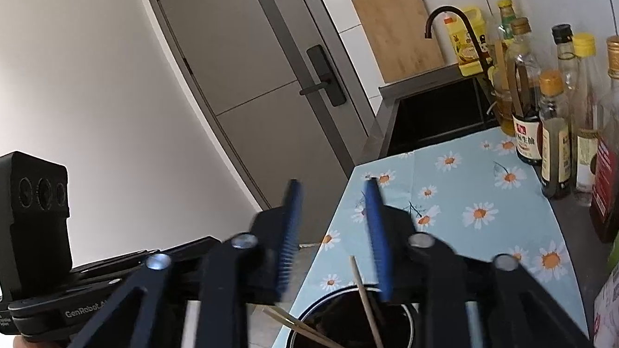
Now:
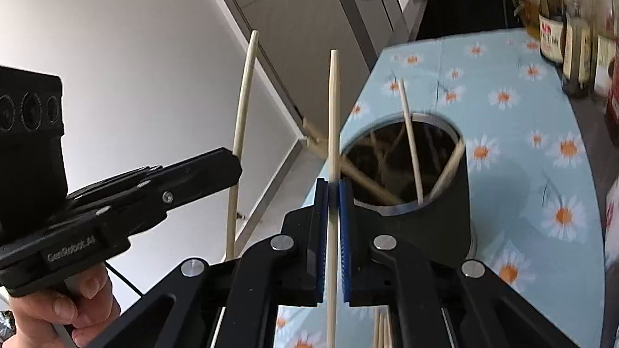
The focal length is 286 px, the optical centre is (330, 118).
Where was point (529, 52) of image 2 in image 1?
[505, 154]
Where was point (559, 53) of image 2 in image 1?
[537, 151]
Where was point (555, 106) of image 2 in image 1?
[534, 214]
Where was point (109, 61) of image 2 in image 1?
[87, 162]
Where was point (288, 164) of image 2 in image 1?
hidden
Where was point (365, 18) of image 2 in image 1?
[339, 126]
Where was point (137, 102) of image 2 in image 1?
[114, 207]
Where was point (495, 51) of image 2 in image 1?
[469, 159]
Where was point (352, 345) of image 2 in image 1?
out of view
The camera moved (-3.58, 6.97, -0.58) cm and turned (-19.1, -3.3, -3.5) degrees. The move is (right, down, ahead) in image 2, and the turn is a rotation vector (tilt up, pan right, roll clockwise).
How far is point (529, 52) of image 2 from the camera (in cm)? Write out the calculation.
Match in image 1: (505, 154)
Lens distortion: too large to triangulate
Depth ≈ 48.1 cm
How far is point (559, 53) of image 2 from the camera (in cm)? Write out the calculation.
Match in image 1: (537, 151)
Lens distortion: too large to triangulate
Depth ≈ 39.2 cm
